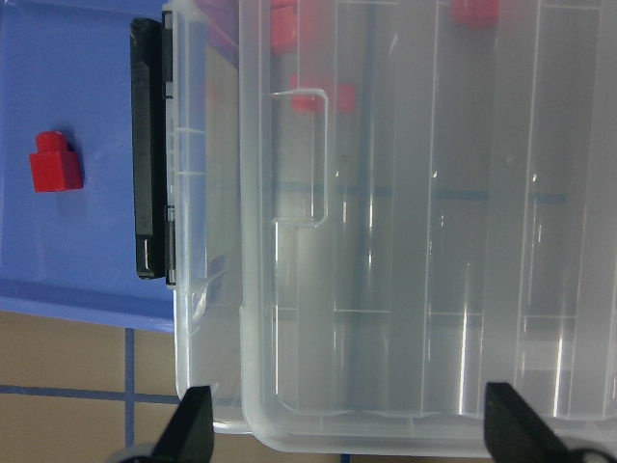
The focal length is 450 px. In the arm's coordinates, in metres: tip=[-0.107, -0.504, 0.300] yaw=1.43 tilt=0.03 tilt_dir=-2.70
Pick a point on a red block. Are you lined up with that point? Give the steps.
Red block: pixel (54, 164)
Spot straight below the gripper: (329, 262)
Offset right in the image ≈ -0.259 m
Offset up in the image ≈ 0.103 m
Image right, in the arm's axes = (cos(yaw), sin(yaw)) = (cos(1.43), sin(1.43)) = (0.140, 0.990)
Image up, in the arm's axes = (-sin(yaw), cos(yaw)) = (-0.990, 0.140)
Move = offset right × image right + offset up × image up = -0.259 × (0.140, 0.990) + 0.103 × (-0.990, 0.140) = (-0.138, -0.242) m
Target = tip + move = (-0.107, -0.504) + (-0.138, -0.242) = (-0.245, -0.746) m
Length of the move = √((-0.138)² + (-0.242)²) = 0.279 m
Lined up (within 0.02 m)? 0.279 ≥ 0.02, so no
